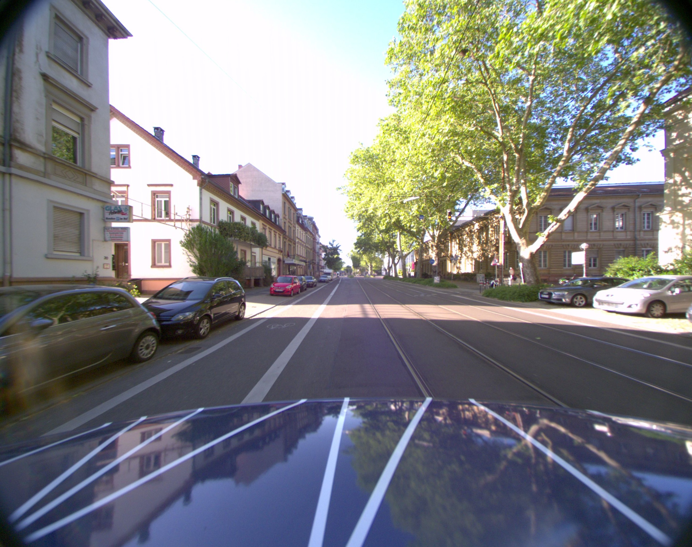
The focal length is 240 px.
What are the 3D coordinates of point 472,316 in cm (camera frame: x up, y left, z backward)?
(-154, -483, -940)

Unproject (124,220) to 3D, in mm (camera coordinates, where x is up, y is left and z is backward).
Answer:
(2315, 9312, -10125)

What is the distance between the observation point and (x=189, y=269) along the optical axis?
55.4 ft

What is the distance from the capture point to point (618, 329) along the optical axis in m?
7.56

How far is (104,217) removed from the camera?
10.1 m

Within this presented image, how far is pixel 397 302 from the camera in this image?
1367 centimetres

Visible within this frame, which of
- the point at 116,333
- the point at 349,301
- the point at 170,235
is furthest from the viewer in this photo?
the point at 170,235

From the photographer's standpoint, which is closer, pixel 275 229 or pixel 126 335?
pixel 126 335

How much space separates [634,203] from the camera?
2776 centimetres

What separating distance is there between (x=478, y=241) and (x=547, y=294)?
3237 cm

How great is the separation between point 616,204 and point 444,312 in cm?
3380

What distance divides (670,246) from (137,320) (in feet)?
93.0

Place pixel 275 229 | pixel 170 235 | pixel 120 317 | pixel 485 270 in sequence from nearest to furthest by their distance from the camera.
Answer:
1. pixel 120 317
2. pixel 170 235
3. pixel 275 229
4. pixel 485 270

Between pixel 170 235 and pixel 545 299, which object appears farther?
pixel 170 235

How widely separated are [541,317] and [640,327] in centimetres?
248

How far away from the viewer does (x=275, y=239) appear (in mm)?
35449

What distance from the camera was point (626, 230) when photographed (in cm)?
2790

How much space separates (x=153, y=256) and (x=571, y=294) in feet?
80.4

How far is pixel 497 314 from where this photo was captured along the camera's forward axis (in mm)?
9650

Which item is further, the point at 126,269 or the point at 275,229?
the point at 275,229

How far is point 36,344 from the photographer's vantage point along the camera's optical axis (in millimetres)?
3062

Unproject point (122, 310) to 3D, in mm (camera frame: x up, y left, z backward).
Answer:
(-615, 4080, -4404)

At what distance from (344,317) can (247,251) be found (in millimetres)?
19024
